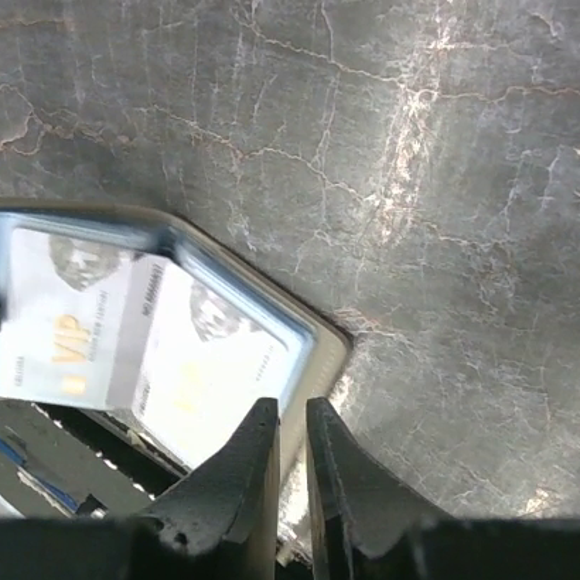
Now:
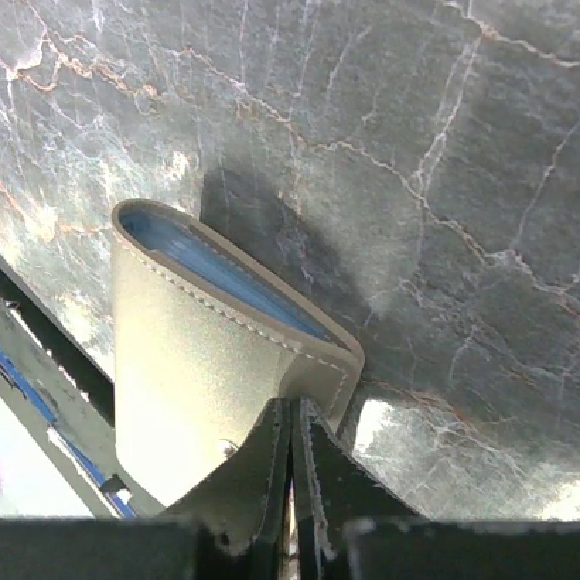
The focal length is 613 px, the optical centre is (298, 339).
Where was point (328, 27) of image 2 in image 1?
[250, 78]
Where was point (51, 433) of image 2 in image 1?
[22, 475]
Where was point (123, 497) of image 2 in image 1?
[98, 515]
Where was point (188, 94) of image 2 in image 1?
[154, 136]
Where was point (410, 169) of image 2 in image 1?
[311, 155]
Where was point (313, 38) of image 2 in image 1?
[241, 86]
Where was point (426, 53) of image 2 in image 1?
[311, 84]
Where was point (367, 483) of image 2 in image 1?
on the gripper
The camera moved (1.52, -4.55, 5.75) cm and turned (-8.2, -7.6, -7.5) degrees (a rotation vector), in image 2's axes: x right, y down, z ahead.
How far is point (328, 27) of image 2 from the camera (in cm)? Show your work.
Match in image 1: (250, 78)
Lens distortion: small
With the camera's turn undone = (250, 78) rotated by (8.2, 7.6, 7.5) degrees = (374, -33)
Shift in y = -33 - 27 = -60 px
Pixels from centre = -33 - 339 = -372 px
Depth = (focal length × move down - pixels from centre × move ahead) / shift = (613 × (-4.55) - (-372) × 5.75) / (-60) = (-2789.15 - (-2139)) / (-60) = -650.15 / (-60) = 10.8 cm
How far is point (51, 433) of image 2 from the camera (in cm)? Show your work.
Match in image 1: (22, 475)
Lens distortion: small
With the camera's turn undone = (22, 475) rotated by (8.2, 7.6, 7.5) degrees = (110, 352)
Shift in y = 352 - 433 = -81 px
Pixels from centre = 352 - 339 = 13 px
Depth = (focal length × move down - pixels from centre × move ahead) / shift = (613 × (-4.55) - 13 × 5.75) / (-81) = (-2789.15 - 74.75) / (-81) = -2863.9 / (-81) = 35.4 cm
